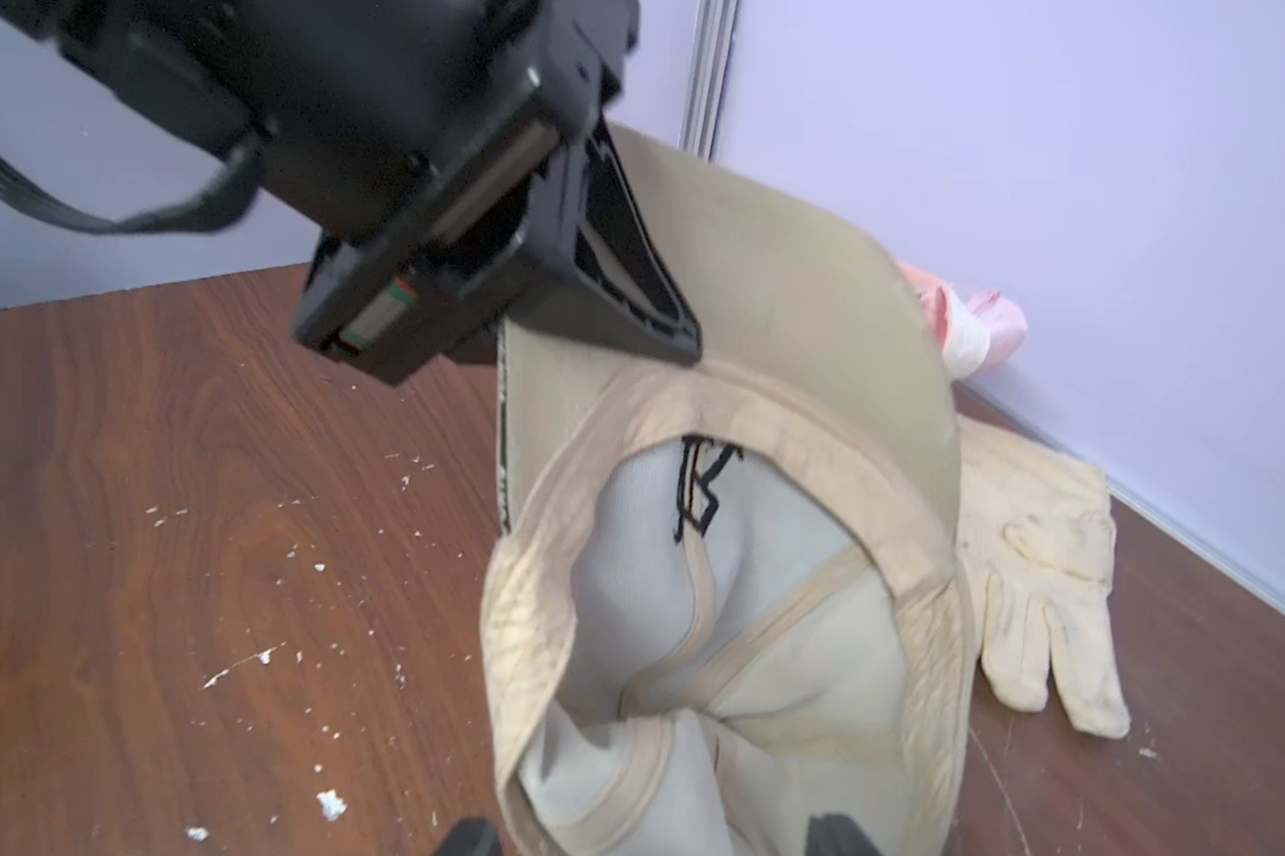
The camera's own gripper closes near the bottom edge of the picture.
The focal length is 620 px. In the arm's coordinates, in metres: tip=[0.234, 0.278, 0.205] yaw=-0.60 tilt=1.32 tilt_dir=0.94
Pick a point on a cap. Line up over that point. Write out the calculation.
Cap: pixel (745, 610)
Spot straight below the gripper: below the image
Gap right in the image ≈ 0.054 m
Gap up in the image ≈ 0.112 m
Image right, in the arm's axes = (cos(yaw), sin(yaw)) = (cos(-0.60), sin(-0.60)) = (0.825, -0.565)
Image up, in the arm's axes = (-sin(yaw), cos(yaw)) = (0.565, 0.825)
Move = gap right * image right + gap up * image up = 0.054 * (0.825, -0.565) + 0.112 * (0.565, 0.825) = (0.108, 0.062) m
Goal = tip + move = (0.234, 0.278) + (0.108, 0.062) = (0.342, 0.340) m
Distance to move = sqrt(0.108^2 + 0.062^2) = 0.125 m
Lined up to begin with (within 0.02 m)? 0.125 >= 0.02, so no
